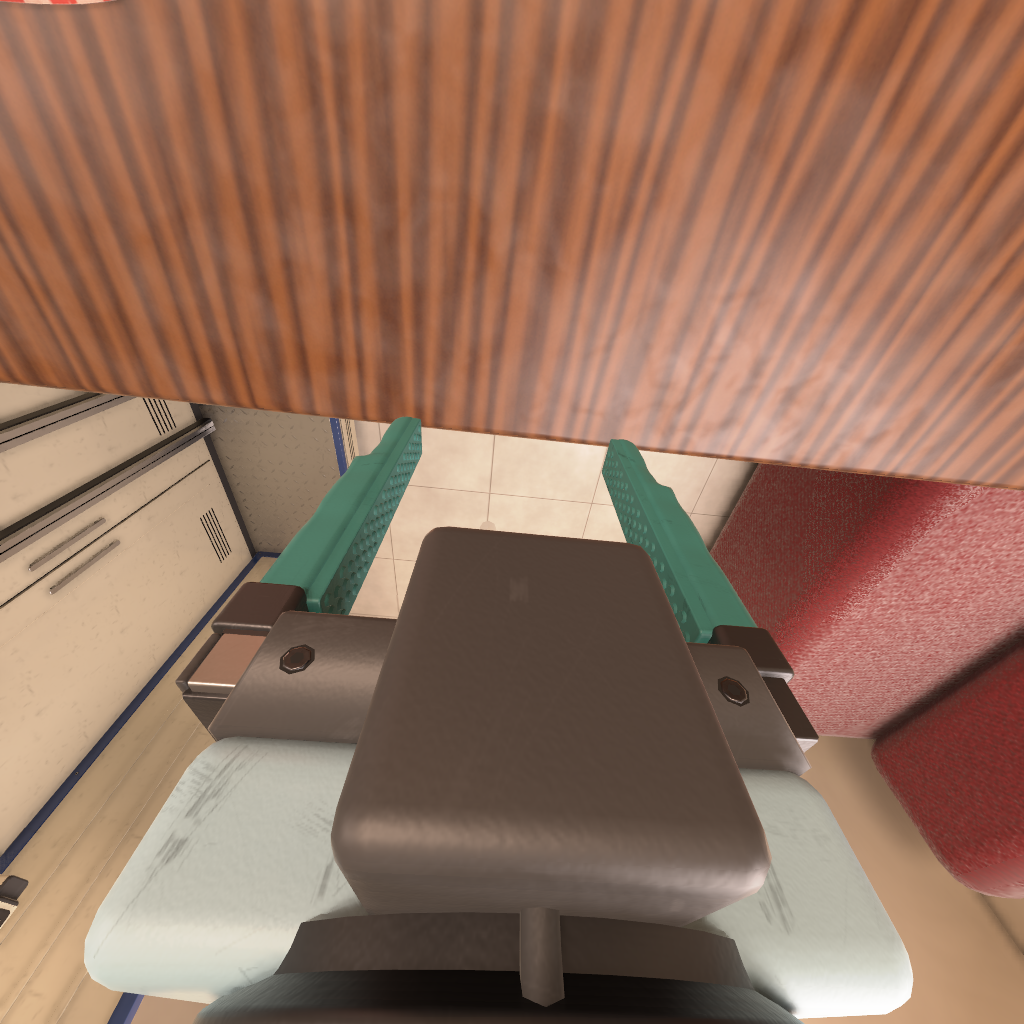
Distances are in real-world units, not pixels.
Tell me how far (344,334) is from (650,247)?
0.235 m

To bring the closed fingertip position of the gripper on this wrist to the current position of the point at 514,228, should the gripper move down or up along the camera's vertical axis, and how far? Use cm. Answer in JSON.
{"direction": "up", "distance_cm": 16.4}

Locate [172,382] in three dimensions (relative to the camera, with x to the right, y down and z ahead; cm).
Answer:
(-29.0, -11.1, 32.3)

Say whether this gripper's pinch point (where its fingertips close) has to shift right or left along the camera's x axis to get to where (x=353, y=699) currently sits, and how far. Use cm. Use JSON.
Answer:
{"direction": "left", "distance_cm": 2.3}

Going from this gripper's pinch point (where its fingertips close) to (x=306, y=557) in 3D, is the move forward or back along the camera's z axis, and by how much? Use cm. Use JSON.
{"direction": "back", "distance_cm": 8.0}

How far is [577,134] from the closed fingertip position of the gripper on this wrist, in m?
0.213

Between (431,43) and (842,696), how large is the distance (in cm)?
154.7

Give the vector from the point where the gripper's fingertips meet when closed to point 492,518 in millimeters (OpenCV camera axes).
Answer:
(-70, 52, 1172)

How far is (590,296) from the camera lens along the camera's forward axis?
0.279 m

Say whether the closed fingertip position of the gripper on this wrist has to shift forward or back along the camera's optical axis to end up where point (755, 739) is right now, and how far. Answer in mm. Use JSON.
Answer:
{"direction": "back", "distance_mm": 112}

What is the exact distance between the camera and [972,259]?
0.261 metres

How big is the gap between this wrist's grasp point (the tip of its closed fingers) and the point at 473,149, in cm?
20.9

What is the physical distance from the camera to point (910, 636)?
923 mm

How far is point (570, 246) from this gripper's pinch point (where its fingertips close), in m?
0.186

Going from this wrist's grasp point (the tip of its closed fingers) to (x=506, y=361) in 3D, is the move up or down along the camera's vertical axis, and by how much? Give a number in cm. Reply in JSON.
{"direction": "up", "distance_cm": 9.3}

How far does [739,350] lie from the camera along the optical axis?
0.980 ft

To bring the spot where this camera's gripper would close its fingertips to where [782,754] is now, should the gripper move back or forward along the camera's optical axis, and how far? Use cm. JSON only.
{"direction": "back", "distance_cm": 11.4}

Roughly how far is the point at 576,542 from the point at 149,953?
2.21 inches

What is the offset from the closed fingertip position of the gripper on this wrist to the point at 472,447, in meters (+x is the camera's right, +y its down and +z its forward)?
(-0.125, -0.172, 1.012)

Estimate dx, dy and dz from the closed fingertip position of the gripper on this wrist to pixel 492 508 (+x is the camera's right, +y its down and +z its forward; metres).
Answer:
(-0.069, 0.017, 1.147)
